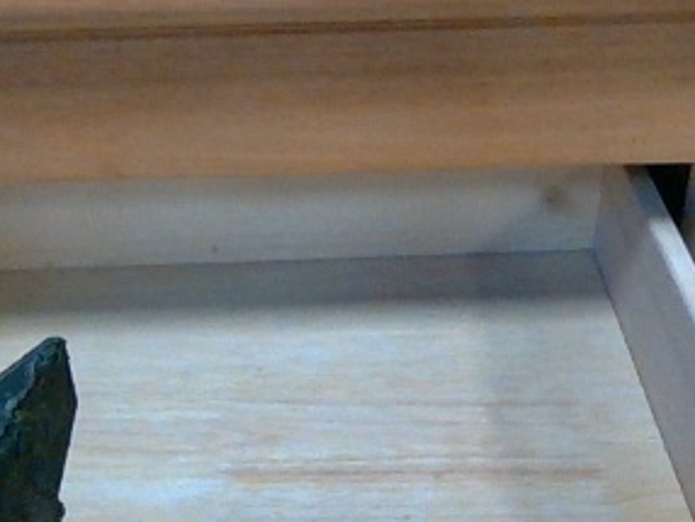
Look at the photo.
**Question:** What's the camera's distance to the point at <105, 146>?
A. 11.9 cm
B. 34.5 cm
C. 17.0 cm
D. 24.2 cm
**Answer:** B

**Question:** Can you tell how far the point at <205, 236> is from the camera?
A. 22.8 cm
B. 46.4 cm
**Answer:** B

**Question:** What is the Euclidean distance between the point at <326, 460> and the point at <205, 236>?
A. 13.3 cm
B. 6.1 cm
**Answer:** A

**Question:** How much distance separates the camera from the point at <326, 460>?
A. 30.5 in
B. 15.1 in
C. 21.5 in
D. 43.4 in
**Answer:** B

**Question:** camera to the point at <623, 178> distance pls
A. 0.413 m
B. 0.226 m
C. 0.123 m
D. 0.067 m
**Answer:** A

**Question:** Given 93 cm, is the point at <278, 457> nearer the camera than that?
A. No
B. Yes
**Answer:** B

